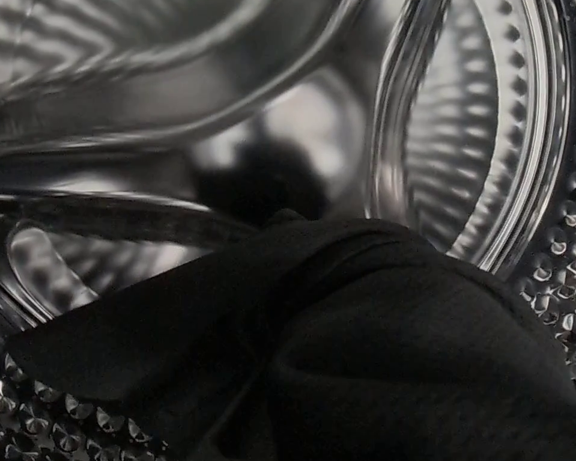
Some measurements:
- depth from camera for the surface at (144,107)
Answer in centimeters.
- Its depth is about 15.1 centimeters.
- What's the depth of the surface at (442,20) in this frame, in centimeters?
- Estimated at 15.4 centimeters.
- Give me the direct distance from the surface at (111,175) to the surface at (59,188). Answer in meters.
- Estimated: 0.038 meters.
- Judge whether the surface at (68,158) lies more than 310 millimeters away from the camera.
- No.
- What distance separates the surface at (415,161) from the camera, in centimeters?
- That's 18.9 centimeters.
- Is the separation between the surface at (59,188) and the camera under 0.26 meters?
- Yes.
